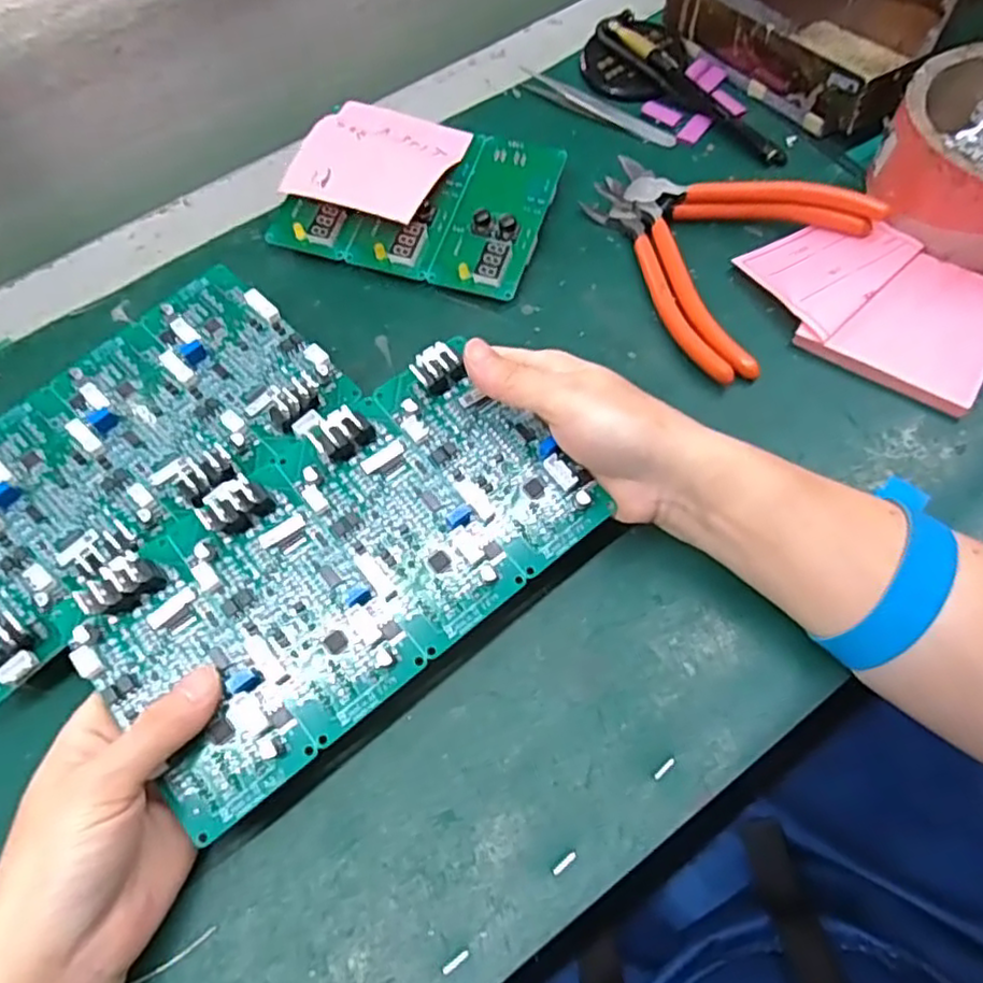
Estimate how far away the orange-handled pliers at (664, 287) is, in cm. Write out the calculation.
Opposite edges: (599, 188), (733, 382)
Real size parallel to the image plane ≈ 12.5 cm
Apparent size = √((733 − 599)² + (382 − 188)²) = 236 px
Focal length ≈ 700 px
Depth = focal length × real size ÷ apparent size = 700 × 12.5 ÷ 236 = 37.1 cm
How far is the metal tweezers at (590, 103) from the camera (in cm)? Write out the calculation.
Opposite edges: (528, 79), (676, 142)
Real size parallel to the image plane ≈ 10.1 cm
Apparent size = √((676 − 528)² + (142 − 79)²) = 161 px
Depth = focal length × real size ÷ apparent size = 700 × 10.1 ÷ 161 = 43.9 cm
